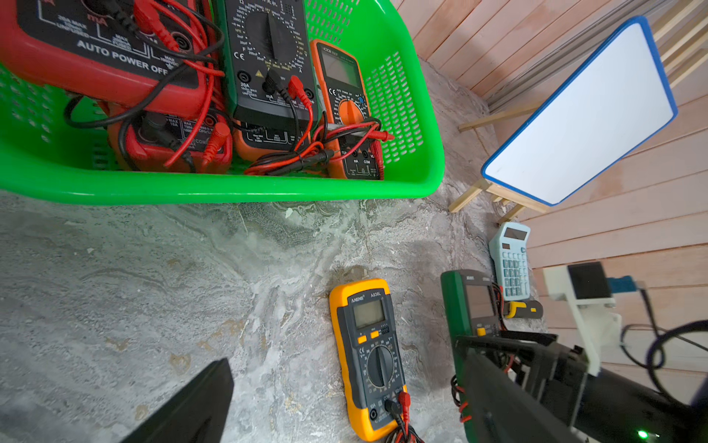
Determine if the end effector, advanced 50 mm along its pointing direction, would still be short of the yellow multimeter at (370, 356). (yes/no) yes
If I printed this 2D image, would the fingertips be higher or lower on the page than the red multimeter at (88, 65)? lower
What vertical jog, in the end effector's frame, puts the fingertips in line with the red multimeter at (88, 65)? up 99 mm
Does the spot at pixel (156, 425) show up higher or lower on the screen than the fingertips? lower
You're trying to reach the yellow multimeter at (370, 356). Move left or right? right
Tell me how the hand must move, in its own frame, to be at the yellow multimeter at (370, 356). right 22 mm, down 134 mm and forward 106 mm
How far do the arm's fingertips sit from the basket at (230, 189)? 114 mm
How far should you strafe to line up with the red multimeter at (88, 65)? left 126 mm
